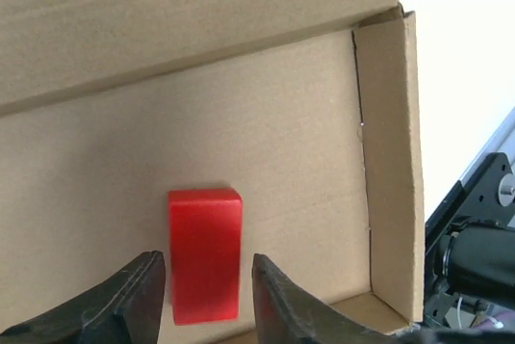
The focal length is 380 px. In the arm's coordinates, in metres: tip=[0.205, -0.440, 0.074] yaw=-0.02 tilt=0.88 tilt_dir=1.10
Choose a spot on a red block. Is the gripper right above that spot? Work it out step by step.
Red block: pixel (205, 242)
Spot straight below the gripper: (202, 256)
Error right in the picture ~ 0.001 m
Error up in the picture ~ 0.006 m
Picture right, in the arm's axes = (cos(yaw), sin(yaw)) = (cos(-0.02), sin(-0.02)) = (1.000, -0.020)
Picture up, in the arm's axes = (-sin(yaw), cos(yaw)) = (0.020, 1.000)
Move = error right * picture right + error up * picture up = 0.001 * (1.000, -0.020) + 0.006 * (0.020, 1.000) = (0.001, 0.006) m
Goal = tip + move = (0.205, -0.440) + (0.001, 0.006) = (0.206, -0.434) m
Length of the move = sqrt(0.001**2 + 0.006**2) = 0.006 m
Lined up (within 0.02 m)? 0.006 < 0.02, so yes
